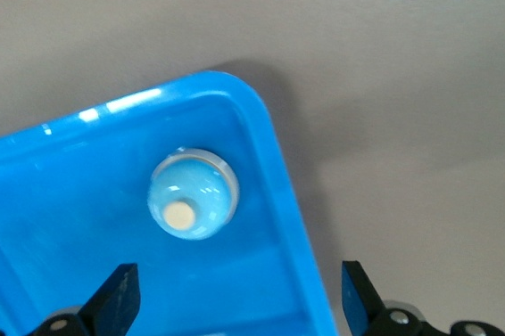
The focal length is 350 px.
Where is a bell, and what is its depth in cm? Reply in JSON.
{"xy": [193, 195], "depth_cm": 22.5}
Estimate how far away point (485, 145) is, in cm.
22.9
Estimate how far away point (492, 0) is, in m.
0.203
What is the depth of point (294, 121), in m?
0.240
